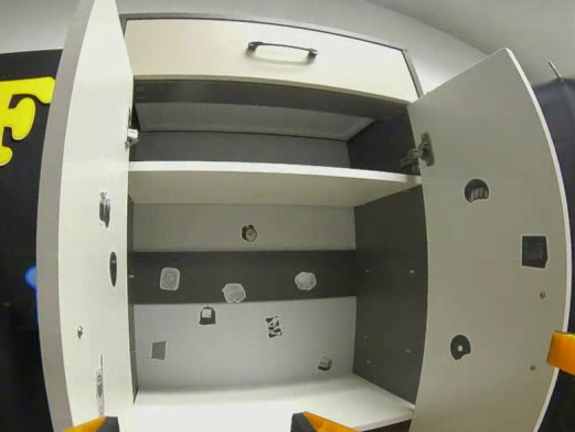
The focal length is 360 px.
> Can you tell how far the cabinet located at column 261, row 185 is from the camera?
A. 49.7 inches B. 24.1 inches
B
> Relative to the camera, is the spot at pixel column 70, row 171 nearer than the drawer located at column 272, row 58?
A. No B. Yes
B
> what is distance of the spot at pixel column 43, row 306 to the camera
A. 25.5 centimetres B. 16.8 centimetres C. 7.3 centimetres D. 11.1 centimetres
B
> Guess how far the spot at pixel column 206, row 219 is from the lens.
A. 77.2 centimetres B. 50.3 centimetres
A
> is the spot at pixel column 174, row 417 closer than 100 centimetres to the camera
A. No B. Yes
B
